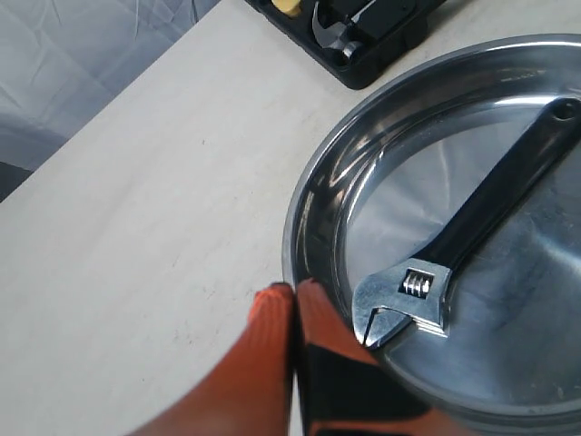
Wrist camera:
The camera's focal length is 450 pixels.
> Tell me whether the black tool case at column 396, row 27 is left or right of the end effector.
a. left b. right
b. right
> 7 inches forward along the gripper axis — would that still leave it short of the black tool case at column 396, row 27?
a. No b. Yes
b. Yes
